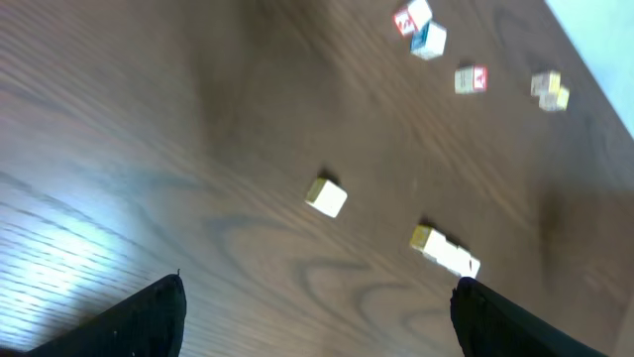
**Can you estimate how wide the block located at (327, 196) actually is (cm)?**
3.8

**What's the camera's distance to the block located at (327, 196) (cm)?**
34.9

